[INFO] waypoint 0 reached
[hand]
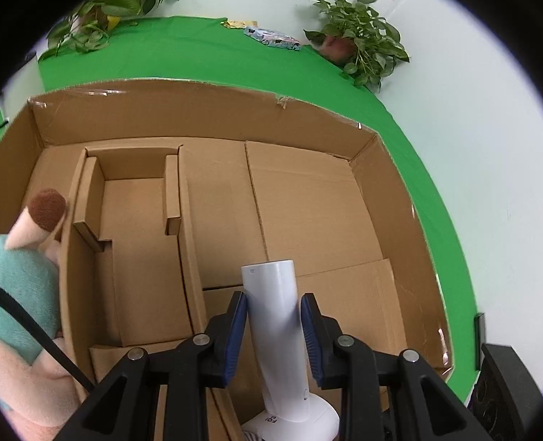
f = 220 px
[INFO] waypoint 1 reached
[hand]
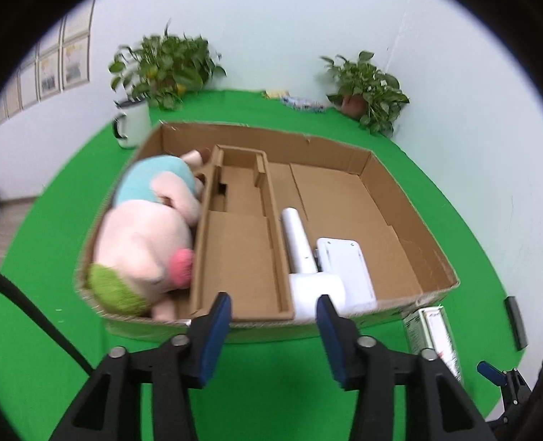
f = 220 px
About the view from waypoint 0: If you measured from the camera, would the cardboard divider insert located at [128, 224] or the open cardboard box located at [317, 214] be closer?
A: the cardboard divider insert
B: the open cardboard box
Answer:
A
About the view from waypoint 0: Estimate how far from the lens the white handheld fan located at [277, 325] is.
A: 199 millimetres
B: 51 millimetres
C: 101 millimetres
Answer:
C
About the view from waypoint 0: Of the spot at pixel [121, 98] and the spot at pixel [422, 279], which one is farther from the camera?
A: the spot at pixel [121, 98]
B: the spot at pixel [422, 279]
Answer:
B
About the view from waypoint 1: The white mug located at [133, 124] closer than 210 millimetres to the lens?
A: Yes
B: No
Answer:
B
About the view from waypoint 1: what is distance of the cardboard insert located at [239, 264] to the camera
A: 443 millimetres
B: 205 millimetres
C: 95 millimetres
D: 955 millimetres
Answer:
B
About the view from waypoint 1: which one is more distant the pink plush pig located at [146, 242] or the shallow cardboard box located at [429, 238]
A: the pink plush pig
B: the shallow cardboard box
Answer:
B
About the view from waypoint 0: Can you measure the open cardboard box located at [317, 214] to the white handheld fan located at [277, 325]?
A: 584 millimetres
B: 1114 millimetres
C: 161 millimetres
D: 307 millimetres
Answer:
C
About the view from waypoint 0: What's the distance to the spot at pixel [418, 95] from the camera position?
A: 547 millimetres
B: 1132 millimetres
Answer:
A
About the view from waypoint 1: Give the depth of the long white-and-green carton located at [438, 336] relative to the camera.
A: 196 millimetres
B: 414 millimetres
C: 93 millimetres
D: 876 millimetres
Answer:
A
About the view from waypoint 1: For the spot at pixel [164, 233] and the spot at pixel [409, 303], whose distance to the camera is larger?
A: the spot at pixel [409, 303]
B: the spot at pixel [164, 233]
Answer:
A
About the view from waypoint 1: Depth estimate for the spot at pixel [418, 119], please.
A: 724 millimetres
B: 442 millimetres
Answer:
A
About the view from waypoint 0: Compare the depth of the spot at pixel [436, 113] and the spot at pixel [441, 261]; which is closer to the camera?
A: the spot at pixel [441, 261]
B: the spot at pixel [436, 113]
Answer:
A
